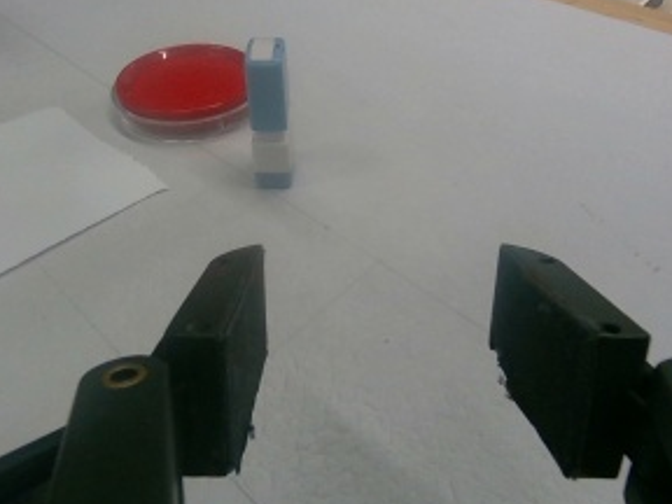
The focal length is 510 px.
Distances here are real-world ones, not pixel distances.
The segment joining the spot at <225, 162> and the spot at <533, 288> has a length of 185 mm.
The segment joining the spot at <127, 393> and the spot at <411, 243> has a length of 154 mm.
The segment joining the spot at <647, 131> and the spot at <467, 460> has a length of 210 mm.
